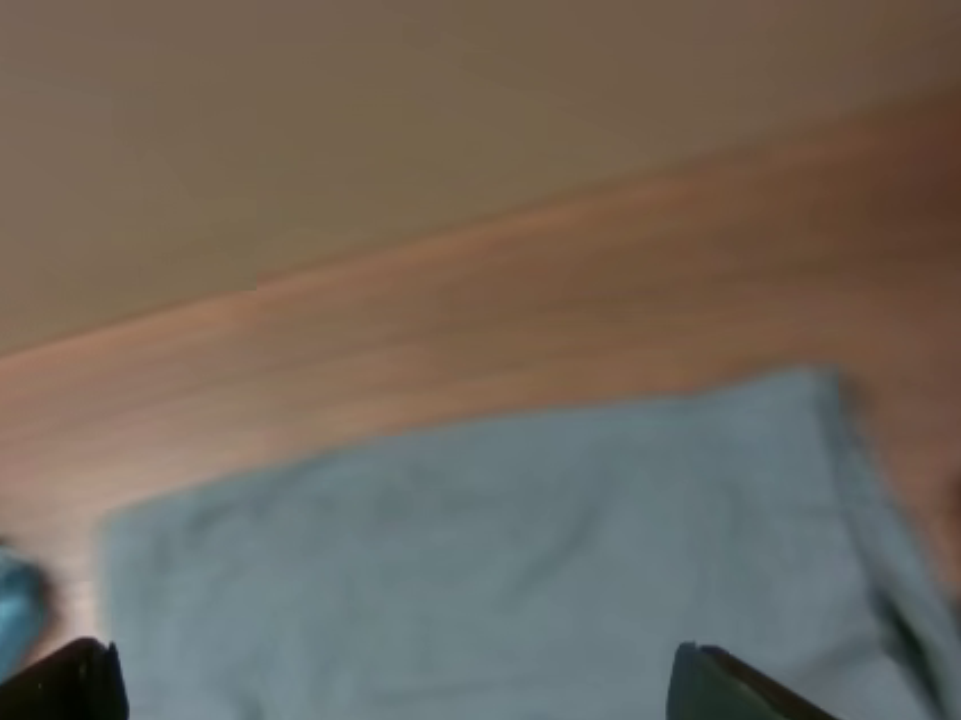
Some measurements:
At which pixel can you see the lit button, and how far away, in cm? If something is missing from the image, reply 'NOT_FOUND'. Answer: NOT_FOUND
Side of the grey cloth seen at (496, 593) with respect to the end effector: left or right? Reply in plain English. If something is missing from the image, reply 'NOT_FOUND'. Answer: I'm going with right.
